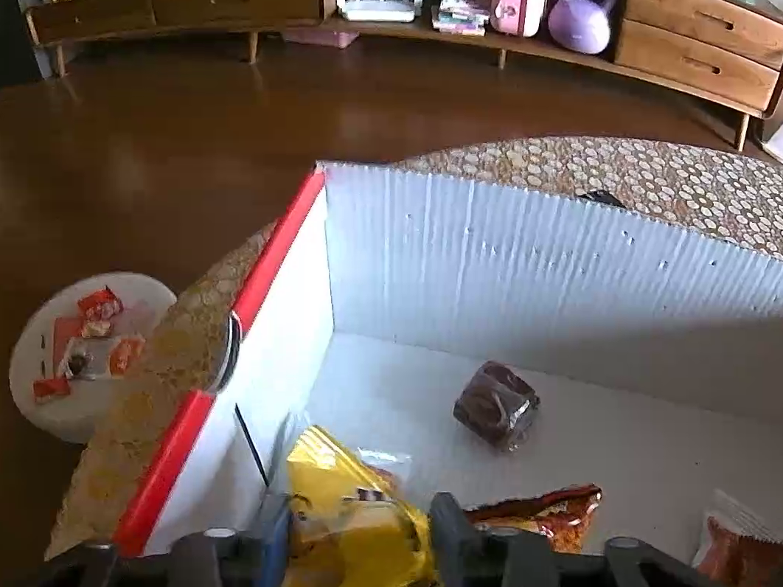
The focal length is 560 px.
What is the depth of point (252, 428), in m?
0.203
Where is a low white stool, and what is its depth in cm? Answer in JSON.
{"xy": [71, 414], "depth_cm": 63.2}
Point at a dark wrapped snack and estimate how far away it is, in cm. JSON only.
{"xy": [495, 404], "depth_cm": 24.1}
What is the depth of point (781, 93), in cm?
108.7
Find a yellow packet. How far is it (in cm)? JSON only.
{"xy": [347, 518], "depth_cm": 14.0}
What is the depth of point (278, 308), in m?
0.200
